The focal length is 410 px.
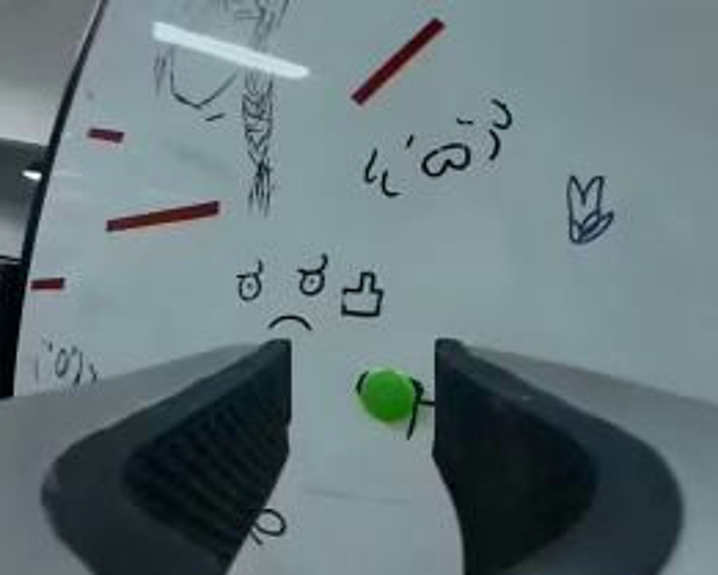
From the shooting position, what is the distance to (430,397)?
0.756 ft

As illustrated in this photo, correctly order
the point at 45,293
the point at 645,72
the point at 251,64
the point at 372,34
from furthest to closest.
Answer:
1. the point at 45,293
2. the point at 251,64
3. the point at 372,34
4. the point at 645,72

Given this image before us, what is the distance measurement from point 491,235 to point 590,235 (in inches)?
2.05

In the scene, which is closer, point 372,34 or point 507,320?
point 507,320

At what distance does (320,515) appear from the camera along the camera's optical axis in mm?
250

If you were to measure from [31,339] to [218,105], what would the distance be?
0.304 m

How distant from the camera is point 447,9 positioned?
0.231 m

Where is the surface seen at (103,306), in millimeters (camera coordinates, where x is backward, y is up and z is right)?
(-331, -27, -212)

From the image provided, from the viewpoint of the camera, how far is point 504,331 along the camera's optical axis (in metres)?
0.216

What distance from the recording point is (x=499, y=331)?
0.218 meters

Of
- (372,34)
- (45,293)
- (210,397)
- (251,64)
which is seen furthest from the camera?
(45,293)

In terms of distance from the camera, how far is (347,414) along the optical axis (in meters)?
0.247

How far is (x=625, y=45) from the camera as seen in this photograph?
18.9cm

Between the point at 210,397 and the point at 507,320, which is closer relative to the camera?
the point at 210,397

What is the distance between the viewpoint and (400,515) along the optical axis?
0.233 meters

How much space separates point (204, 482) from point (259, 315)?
0.194 meters

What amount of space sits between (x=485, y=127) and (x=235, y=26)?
0.240 m

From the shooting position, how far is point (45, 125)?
11.320 ft

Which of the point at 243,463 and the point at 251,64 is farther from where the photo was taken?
the point at 251,64

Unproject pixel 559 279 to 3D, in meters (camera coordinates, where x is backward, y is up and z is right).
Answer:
(-0.206, 0.000, 0.102)

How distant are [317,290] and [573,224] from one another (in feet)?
0.493

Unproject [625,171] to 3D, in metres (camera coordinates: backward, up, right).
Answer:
(-0.193, 0.053, 0.143)

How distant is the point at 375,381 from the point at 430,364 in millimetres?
32
